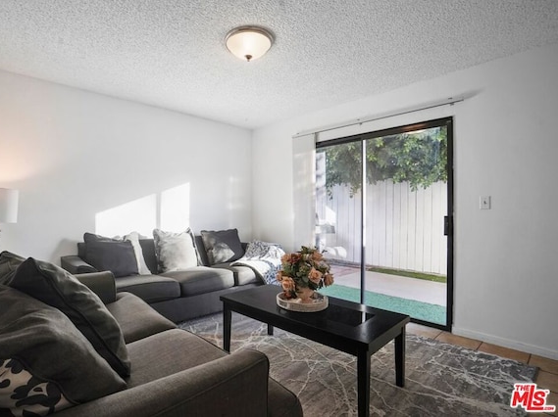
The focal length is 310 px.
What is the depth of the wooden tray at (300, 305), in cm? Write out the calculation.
Endpoints: (276, 302), (328, 303)
True size ≈ 35.6 cm
Size in the image = √((328 − 276)² + (303 − 302)²) = 52 px
Depth = focal length × true size ÷ size in the image = 310 × 35.6 ÷ 52 = 212.2 cm
